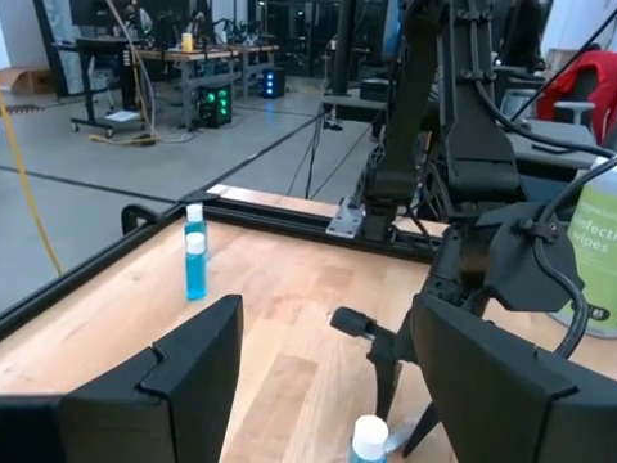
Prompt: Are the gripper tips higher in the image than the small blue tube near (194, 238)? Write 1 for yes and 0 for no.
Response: 0

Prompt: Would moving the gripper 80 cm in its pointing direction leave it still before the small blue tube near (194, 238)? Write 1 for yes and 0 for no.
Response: 0

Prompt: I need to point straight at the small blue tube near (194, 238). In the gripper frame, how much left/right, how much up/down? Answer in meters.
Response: Left by 0.131 m, down by 0.131 m

